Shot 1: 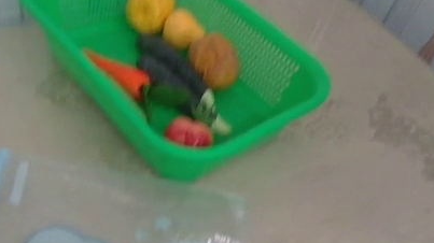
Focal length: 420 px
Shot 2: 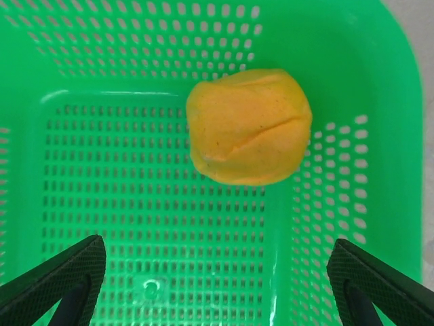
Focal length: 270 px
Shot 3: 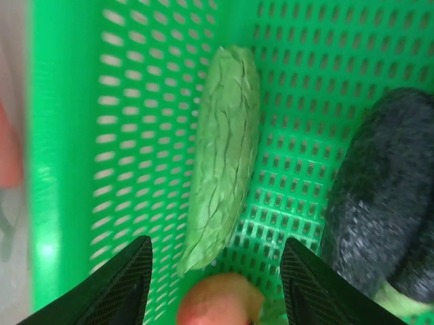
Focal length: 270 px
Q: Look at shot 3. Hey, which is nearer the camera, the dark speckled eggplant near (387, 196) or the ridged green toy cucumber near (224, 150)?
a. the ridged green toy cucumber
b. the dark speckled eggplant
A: b.
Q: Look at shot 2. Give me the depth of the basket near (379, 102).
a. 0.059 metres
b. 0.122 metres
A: b.
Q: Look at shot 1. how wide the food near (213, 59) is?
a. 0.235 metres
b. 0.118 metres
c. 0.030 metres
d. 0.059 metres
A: d.
